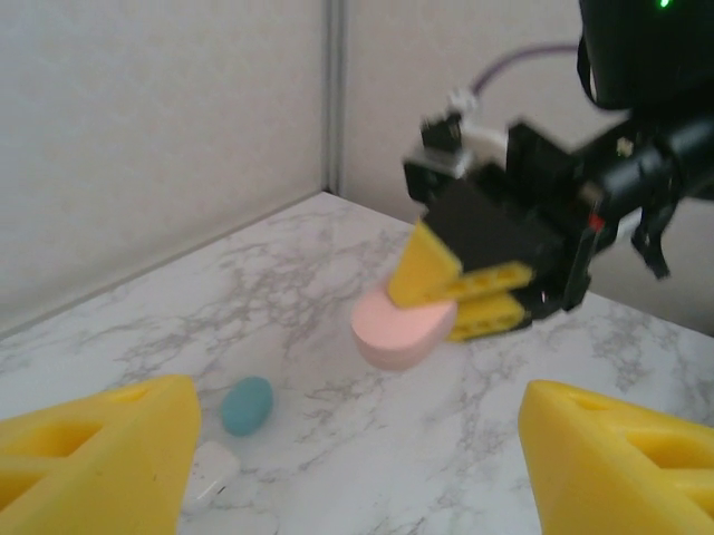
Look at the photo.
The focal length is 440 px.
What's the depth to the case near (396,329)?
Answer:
20.3 centimeters
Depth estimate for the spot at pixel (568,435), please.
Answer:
7.4 centimeters
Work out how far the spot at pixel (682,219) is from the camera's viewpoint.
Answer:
61.1 centimeters
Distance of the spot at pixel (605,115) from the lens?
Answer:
61.6 centimeters
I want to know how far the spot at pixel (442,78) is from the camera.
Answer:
73.9 centimeters
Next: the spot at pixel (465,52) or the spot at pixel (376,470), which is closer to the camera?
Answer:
The spot at pixel (376,470)
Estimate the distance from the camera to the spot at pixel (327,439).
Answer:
42.5 centimeters
